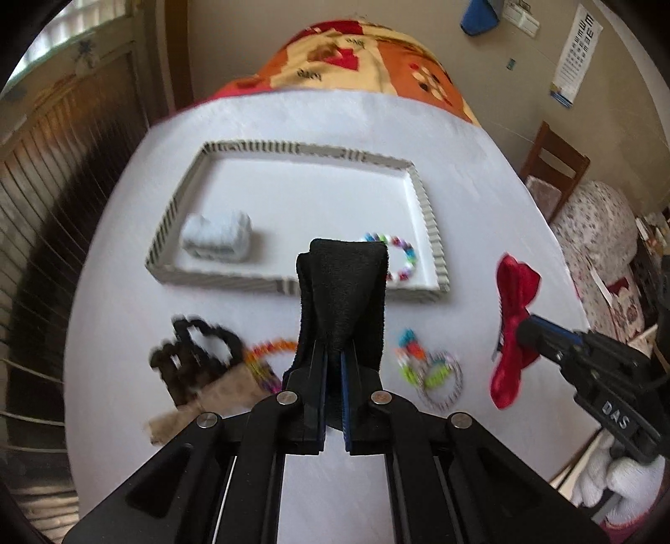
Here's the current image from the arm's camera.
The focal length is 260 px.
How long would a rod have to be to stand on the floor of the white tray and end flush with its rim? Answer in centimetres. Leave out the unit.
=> 3
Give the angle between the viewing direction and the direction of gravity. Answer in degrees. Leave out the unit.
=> 31
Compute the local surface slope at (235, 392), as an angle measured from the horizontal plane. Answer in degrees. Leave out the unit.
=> 7
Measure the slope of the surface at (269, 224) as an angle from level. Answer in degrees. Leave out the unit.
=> 1
